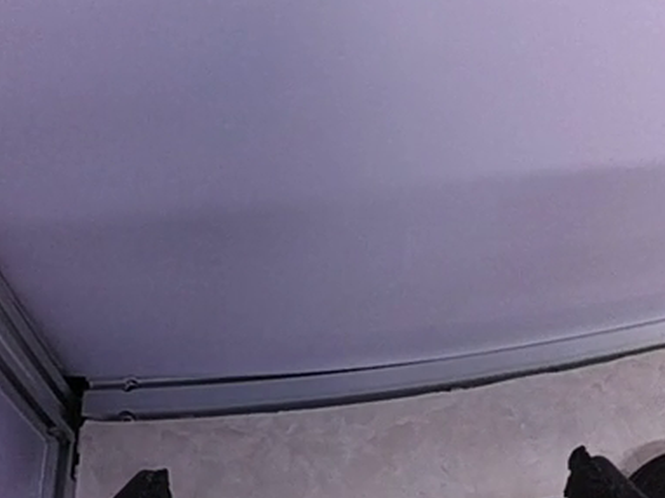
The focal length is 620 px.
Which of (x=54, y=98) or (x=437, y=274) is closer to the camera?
(x=54, y=98)

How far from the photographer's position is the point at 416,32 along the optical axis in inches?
9.52

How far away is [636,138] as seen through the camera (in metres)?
0.295

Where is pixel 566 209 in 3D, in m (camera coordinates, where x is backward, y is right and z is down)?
(-0.330, 0.132, -0.021)

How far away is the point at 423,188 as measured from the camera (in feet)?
1.009

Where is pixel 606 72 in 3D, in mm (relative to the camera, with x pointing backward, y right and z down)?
(-263, 130, -82)

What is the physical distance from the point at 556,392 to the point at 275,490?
0.196 metres

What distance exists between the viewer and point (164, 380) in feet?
1.394

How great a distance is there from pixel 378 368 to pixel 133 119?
0.246 metres

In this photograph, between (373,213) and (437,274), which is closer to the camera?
(373,213)

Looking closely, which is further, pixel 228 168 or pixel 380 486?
pixel 380 486

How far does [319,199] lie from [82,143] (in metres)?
0.119

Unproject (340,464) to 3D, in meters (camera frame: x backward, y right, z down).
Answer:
(-0.371, 0.004, 0.135)

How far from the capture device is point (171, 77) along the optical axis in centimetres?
24.8

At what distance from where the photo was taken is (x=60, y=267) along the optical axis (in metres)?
0.333

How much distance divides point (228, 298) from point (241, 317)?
2.1 centimetres

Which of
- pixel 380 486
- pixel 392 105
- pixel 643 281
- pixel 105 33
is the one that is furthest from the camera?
pixel 643 281

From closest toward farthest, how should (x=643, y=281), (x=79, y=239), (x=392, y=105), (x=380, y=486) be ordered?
1. (x=392, y=105)
2. (x=79, y=239)
3. (x=380, y=486)
4. (x=643, y=281)

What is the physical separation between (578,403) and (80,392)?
1.165ft

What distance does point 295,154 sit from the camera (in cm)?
28.4

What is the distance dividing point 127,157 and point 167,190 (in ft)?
0.090

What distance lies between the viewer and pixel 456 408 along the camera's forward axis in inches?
15.49

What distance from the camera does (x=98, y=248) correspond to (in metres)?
0.322
